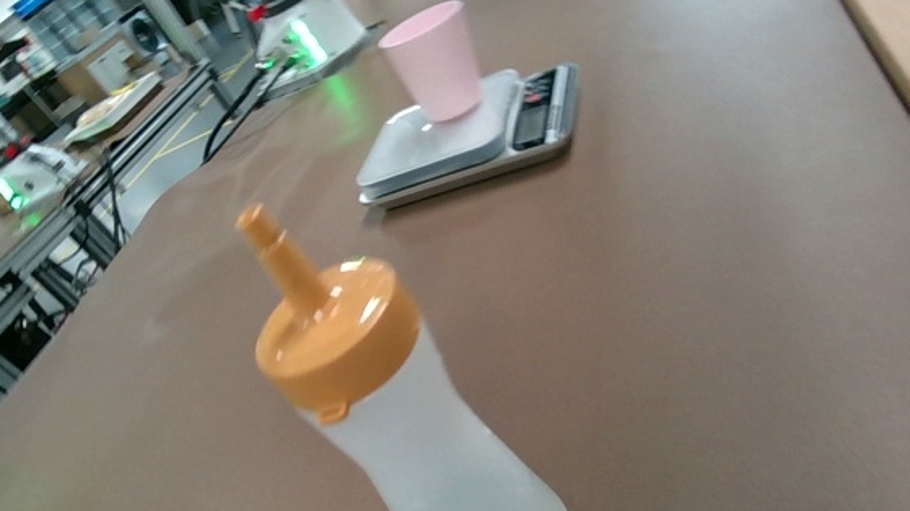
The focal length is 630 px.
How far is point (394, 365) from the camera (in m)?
0.19
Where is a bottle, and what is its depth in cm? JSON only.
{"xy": [347, 349], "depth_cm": 18.0}
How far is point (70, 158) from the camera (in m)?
1.65
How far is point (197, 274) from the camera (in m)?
0.71
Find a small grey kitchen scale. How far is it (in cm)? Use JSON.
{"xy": [419, 158], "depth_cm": 55.8}
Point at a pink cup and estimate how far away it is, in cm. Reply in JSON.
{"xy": [430, 52], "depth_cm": 53.0}
